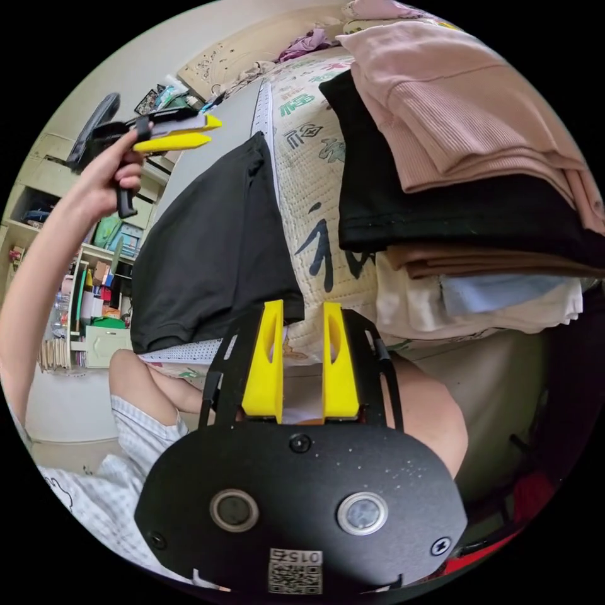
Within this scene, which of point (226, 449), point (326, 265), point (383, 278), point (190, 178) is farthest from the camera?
point (190, 178)

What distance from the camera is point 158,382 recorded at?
40.7cm

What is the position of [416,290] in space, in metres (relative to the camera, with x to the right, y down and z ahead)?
(0.087, -0.011, 0.117)

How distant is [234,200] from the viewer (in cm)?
20.6

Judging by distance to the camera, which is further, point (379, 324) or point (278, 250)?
point (278, 250)

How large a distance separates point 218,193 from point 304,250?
0.610 feet

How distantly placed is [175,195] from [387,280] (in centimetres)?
59.0

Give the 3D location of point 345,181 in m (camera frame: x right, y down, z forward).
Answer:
(0.042, -0.114, 0.138)

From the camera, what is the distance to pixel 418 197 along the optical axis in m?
0.087

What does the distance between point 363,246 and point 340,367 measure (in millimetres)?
89

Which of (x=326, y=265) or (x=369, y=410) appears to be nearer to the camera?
(x=369, y=410)

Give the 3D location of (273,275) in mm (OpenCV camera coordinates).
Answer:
(-28, -30, 180)

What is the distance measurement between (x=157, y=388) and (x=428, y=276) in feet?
2.159

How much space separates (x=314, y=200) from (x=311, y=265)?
0.083 meters

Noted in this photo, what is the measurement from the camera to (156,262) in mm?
300

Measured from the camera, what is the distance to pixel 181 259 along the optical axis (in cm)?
24.4

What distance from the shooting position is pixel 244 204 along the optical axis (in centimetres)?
20.0

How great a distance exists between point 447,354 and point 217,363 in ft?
2.263

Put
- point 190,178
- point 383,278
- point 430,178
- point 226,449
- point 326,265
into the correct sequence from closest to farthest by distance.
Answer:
1. point 226,449
2. point 430,178
3. point 383,278
4. point 326,265
5. point 190,178

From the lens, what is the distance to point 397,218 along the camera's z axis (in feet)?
0.311

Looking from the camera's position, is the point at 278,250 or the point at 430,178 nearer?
the point at 430,178

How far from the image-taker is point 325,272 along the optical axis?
163 millimetres

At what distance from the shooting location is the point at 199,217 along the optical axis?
241 mm
